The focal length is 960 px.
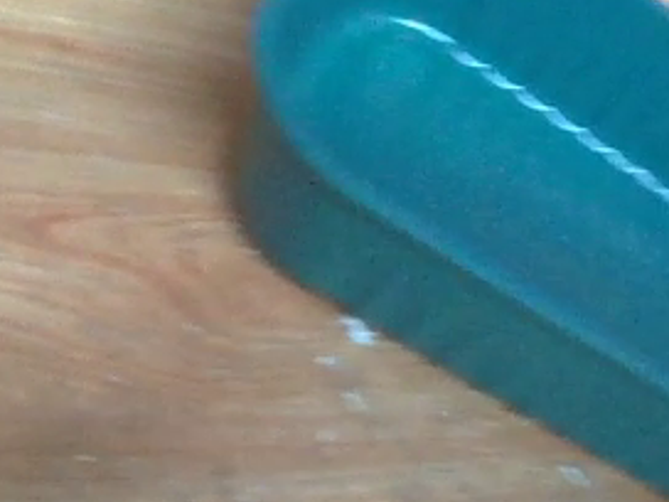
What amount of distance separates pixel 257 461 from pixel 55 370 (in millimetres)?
58

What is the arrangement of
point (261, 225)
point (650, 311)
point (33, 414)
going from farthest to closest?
point (650, 311) > point (261, 225) > point (33, 414)

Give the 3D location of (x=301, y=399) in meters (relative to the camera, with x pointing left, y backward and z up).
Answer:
(0.009, -0.284, -0.044)

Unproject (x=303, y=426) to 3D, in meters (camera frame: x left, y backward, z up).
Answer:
(0.009, -0.279, -0.051)

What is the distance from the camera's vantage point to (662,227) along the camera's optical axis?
382 millimetres

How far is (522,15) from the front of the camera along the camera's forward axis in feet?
1.22

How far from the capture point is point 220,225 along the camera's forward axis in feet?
1.01

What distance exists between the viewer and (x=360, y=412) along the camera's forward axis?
289 mm

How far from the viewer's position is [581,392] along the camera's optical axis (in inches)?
10.81

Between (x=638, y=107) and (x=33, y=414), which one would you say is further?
(x=638, y=107)

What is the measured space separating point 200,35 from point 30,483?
6.63 inches

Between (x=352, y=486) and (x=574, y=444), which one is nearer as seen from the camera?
(x=352, y=486)

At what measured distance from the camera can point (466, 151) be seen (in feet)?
1.19

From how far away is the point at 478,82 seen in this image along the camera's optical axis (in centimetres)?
38.5

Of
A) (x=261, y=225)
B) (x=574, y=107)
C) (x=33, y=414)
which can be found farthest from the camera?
(x=574, y=107)

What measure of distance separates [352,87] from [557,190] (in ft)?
0.28

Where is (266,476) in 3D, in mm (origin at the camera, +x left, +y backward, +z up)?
(19, -267, -62)

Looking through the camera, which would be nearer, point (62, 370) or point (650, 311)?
point (62, 370)

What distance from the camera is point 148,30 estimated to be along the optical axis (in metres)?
0.34

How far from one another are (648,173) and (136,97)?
0.20m

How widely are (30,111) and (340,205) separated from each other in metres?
0.11

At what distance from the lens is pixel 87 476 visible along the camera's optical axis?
251mm

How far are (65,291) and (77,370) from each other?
24mm
